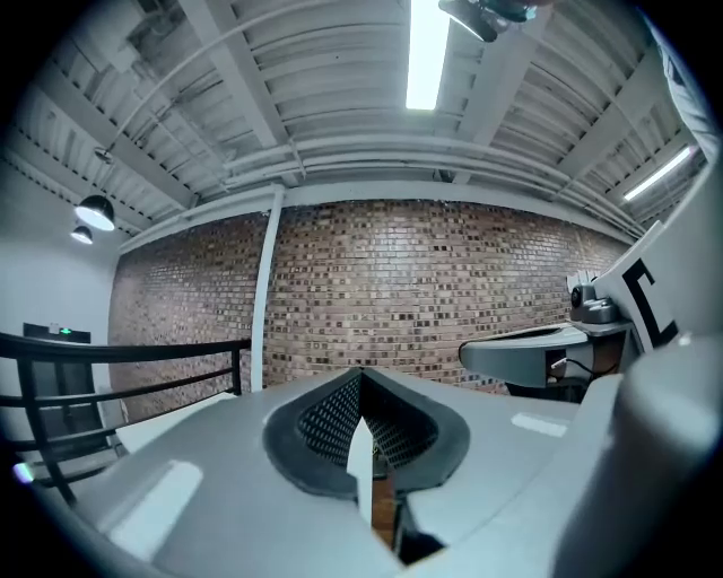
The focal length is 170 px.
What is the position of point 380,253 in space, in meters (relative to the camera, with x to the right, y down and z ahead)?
(0.183, -0.280, 1.476)

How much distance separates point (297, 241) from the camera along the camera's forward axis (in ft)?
5.14

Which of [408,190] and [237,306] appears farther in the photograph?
[408,190]

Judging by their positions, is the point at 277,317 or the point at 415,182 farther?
the point at 415,182

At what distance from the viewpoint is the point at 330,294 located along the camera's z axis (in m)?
1.43

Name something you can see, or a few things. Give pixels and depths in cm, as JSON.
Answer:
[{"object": "brick wall", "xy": [452, 282], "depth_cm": 137.0}]

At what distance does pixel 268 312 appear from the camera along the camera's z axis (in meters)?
1.43

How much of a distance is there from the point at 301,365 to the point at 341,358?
1.168 ft

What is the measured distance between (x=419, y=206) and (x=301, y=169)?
1.20 m

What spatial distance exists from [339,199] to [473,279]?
1.50m

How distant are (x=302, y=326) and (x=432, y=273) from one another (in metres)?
1.20

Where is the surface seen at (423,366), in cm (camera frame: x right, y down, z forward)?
(51.0, 65.0, 124.4)

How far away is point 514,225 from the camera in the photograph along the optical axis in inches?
56.76

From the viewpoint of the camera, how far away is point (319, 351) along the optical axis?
1.33 meters

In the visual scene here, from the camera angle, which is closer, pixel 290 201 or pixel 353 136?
pixel 353 136

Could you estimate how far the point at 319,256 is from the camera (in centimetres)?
151.2

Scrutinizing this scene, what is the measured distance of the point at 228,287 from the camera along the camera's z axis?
4.994 feet

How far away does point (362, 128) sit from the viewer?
132.1cm
